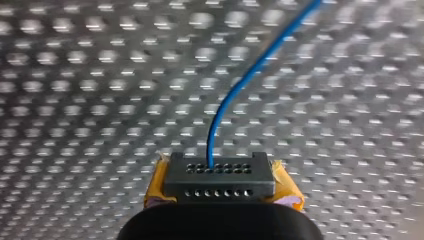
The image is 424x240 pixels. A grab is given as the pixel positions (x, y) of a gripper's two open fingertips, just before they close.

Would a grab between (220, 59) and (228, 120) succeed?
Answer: Yes

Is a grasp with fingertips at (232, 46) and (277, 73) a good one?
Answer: No

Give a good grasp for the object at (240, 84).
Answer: [[198, 111], [270, 70]]

